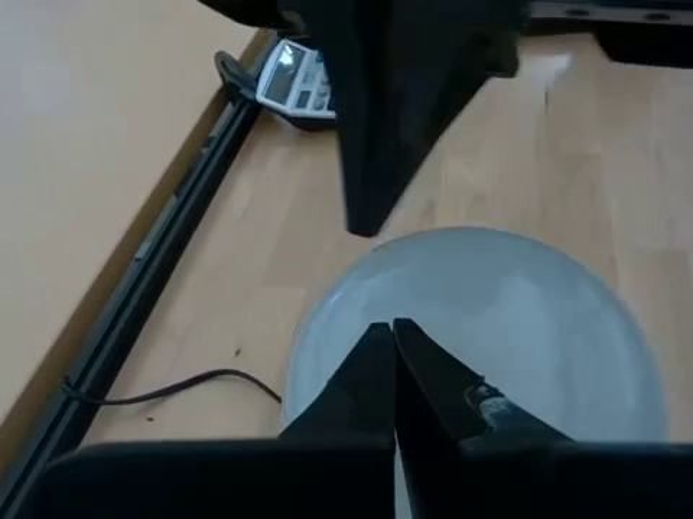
Prompt: How far is the spot at pixel (x=39, y=127) from where the picture was taken?
1) 13.7 in
2) 22.7 in
Response: 2

Prompt: Say which is more distant from the camera: the spot at pixel (x=241, y=142) or the spot at pixel (x=608, y=160).
1) the spot at pixel (x=241, y=142)
2) the spot at pixel (x=608, y=160)
Response: 1

Prompt: Which of these two is further from the camera: the spot at pixel (x=22, y=245), the spot at pixel (x=419, y=75)?
1) the spot at pixel (x=22, y=245)
2) the spot at pixel (x=419, y=75)
Response: 1

Prompt: What's the z-distance of the spot at pixel (x=361, y=374) from the camera?
1) 3.1 in
2) 1.9 in
Response: 1

Prompt: What's the range from the camera to the spot at pixel (x=532, y=108)?
1) 16.5 in
2) 8.4 in
Response: 1

Prompt: Distance from the spot at pixel (x=39, y=127) to the spot at pixel (x=361, y=374)?
1) 25.8 in
2) 76.9 in
3) 14.9 in
4) 44.5 in
Response: 1

